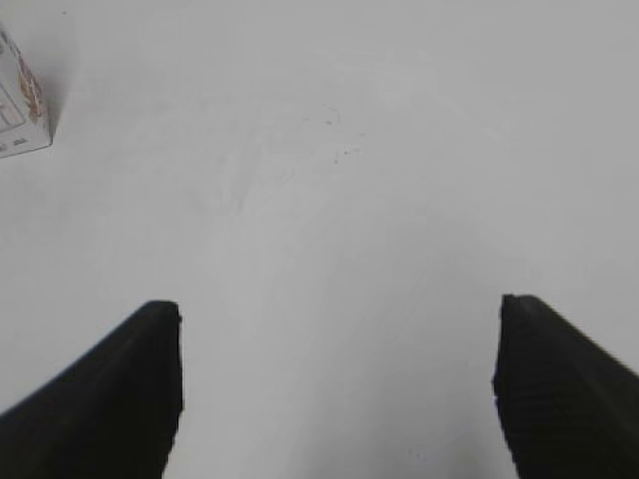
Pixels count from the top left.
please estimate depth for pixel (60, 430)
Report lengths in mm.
about 80 millimetres

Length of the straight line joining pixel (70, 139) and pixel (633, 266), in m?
about 0.39 metres

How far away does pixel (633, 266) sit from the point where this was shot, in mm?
about 388 millimetres

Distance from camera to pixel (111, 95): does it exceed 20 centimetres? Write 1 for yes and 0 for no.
1

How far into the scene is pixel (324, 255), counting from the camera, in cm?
about 40 centimetres

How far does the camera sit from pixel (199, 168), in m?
about 0.45 metres

